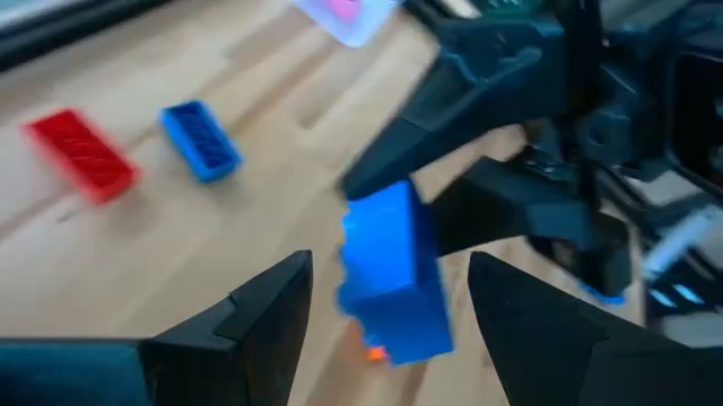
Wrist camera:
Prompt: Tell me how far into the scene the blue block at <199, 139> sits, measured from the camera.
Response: 29.6cm.

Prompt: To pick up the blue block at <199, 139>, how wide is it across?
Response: 3.7cm.

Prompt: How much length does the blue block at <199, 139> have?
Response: 6.7cm.

